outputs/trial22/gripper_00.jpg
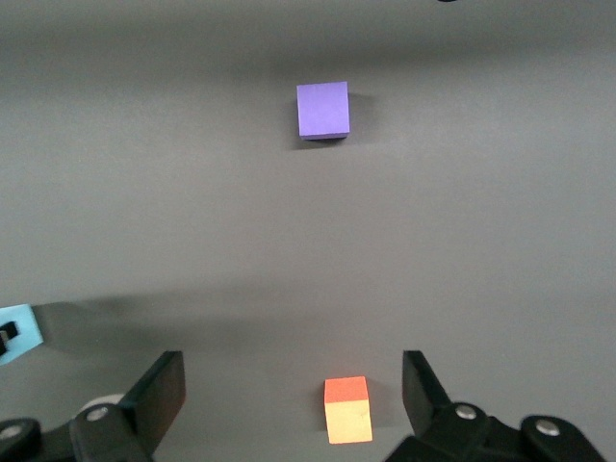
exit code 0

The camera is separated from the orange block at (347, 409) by 20 in.
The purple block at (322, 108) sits 18 in from the camera.
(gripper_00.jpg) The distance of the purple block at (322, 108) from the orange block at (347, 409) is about 16 in.
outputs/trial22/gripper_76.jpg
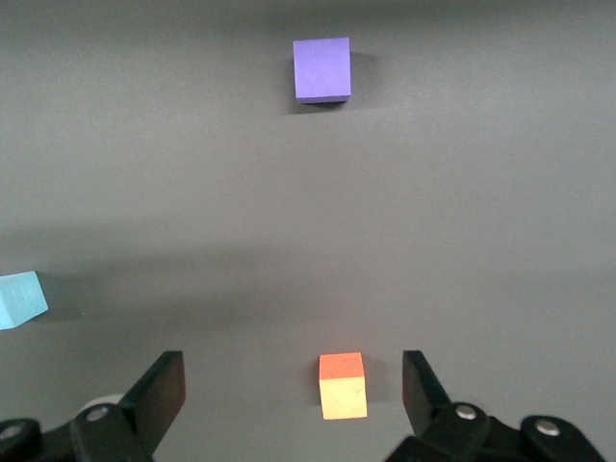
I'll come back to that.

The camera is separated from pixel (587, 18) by 17 in.
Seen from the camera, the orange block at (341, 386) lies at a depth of 20 in.
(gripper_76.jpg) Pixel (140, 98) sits 19 in from the camera.
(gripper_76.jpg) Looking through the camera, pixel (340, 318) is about 21 in away.
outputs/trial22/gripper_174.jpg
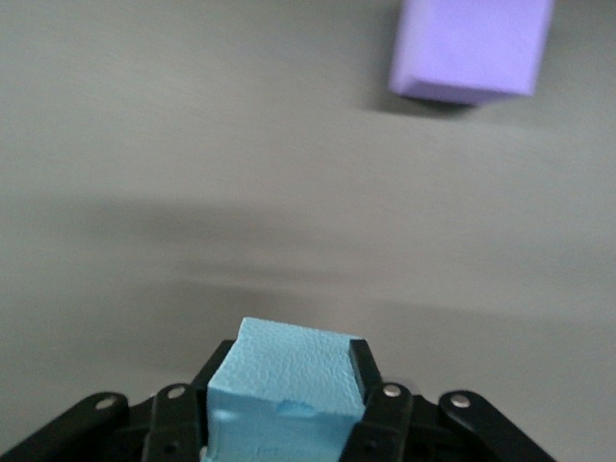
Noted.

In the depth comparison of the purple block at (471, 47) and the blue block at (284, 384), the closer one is the blue block.
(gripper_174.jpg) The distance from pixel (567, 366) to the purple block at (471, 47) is 10 in.
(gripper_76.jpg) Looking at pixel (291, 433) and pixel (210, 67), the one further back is pixel (291, 433).
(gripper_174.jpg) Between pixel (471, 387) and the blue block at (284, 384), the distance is 9 in.
